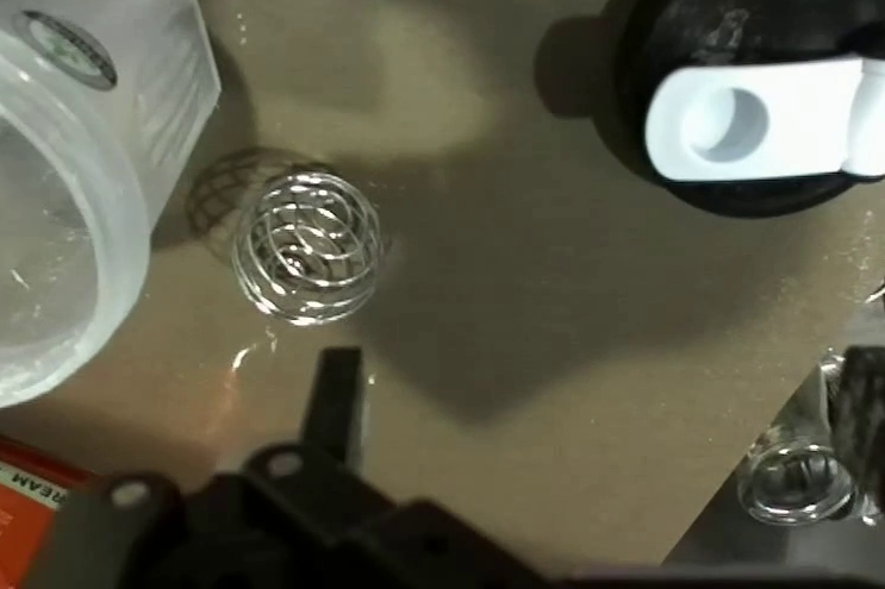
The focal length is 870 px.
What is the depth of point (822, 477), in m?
0.441
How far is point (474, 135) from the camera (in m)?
0.306
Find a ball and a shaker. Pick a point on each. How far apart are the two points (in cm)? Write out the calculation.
Ball: at (307, 248), depth ≈ 33.2 cm
Shaker: at (144, 56), depth ≈ 22.7 cm
Offset in the image plane ≈ 5.1 cm
Depth offset = 33.2 - 22.7 = 10.5 cm
Distance = √(offset in the image plane² + depth offset²) = √(5.1² + 10.5²) = 11.7 cm
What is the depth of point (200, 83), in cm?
27.7
